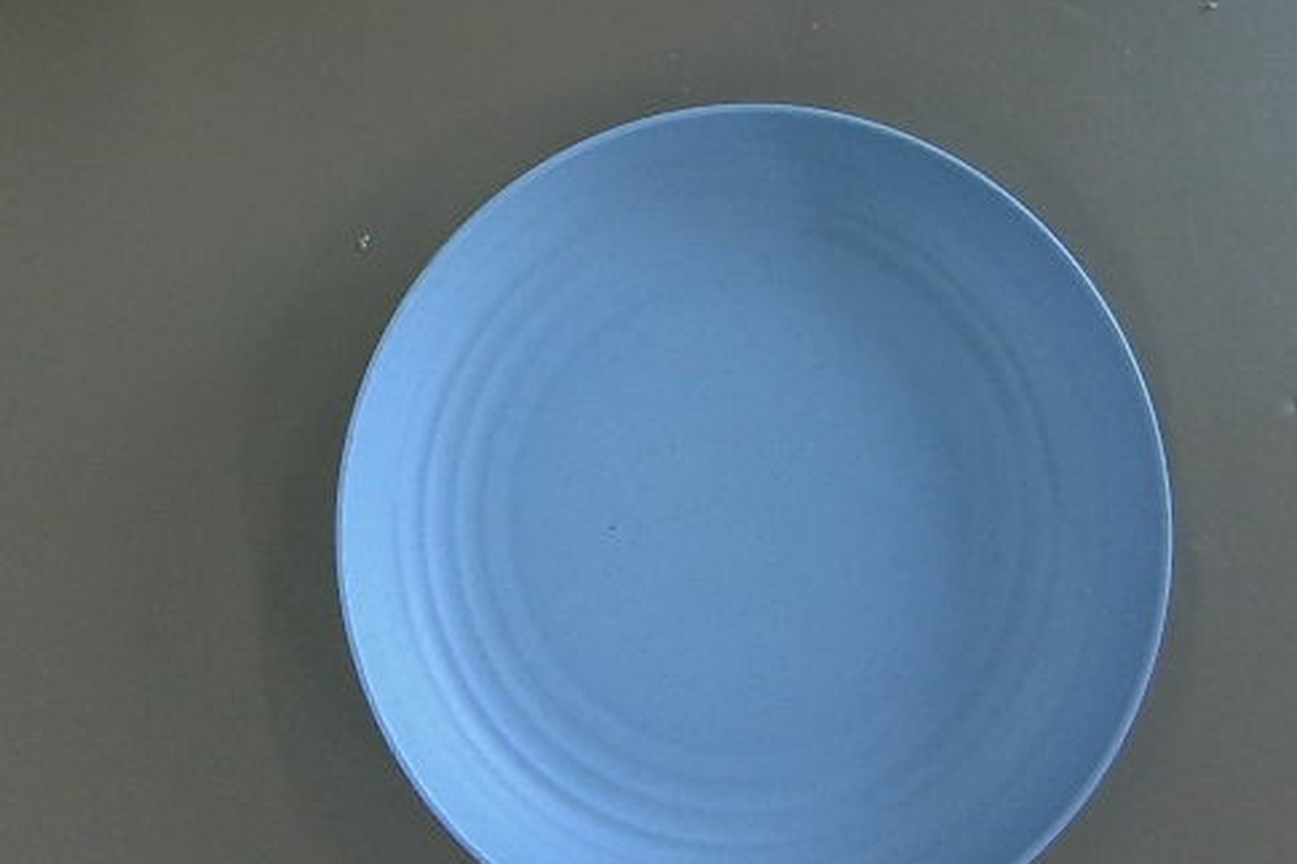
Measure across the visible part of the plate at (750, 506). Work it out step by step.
Actual size ≈ 22.9 cm
Edge pixels: (338, 506), (1172, 506)
Size in the image = 1172 - 338 = 834 px
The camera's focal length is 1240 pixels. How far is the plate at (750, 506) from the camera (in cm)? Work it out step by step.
Depth = focal length * actual size / size in the image = 1240 * 22.9 / 834 = 34.0 cm
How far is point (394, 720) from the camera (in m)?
0.319
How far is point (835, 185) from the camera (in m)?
0.349
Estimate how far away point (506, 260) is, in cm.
33.6
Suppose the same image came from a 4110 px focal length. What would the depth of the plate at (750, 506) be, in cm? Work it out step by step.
Depth = focal length * actual size / size in the image = 4110 * 22.9 / 834 = 112.9 cm
